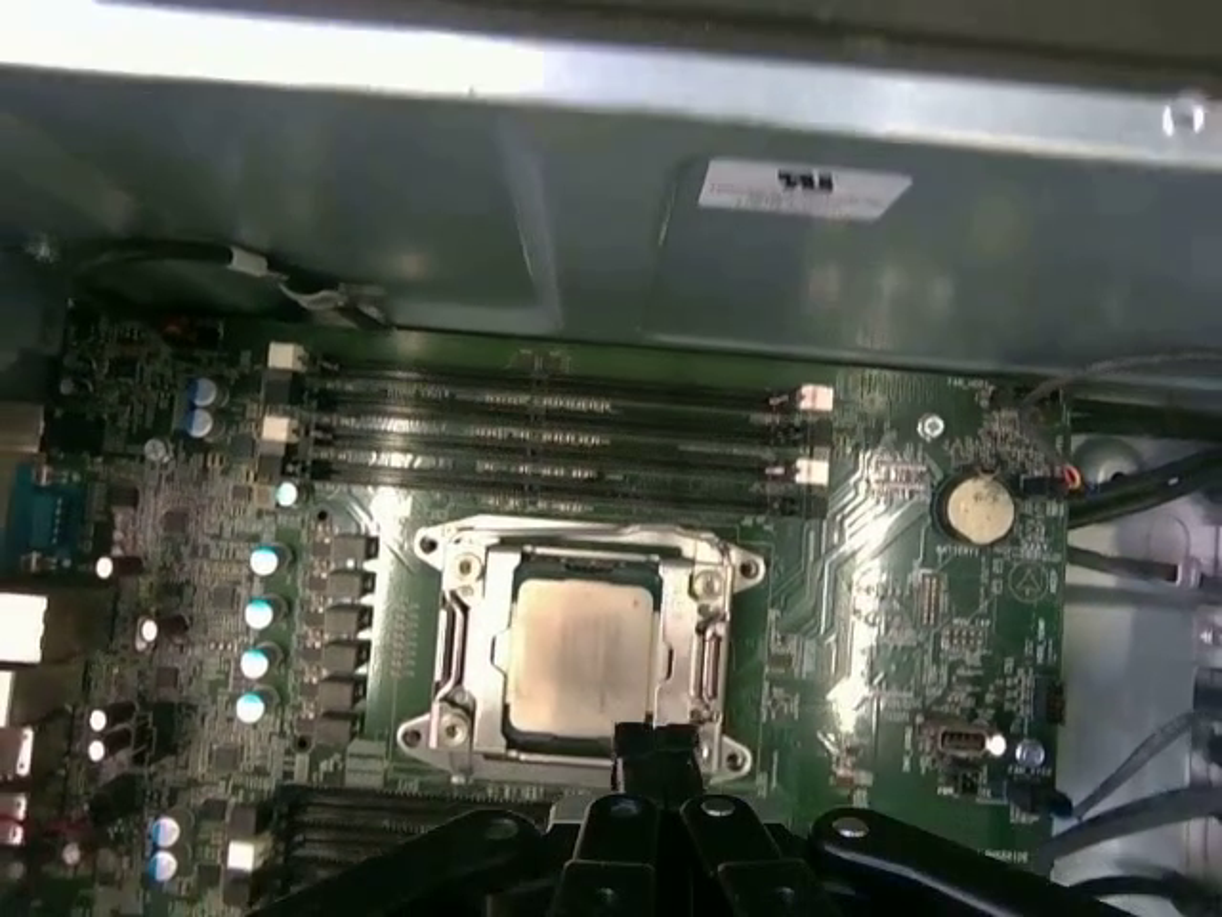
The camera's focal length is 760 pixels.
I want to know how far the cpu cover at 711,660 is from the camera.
21.5 centimeters.

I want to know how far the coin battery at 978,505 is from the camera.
22.1 centimeters.

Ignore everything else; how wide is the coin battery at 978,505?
2.3 centimeters.

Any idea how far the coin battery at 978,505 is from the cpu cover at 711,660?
9.0 centimeters.

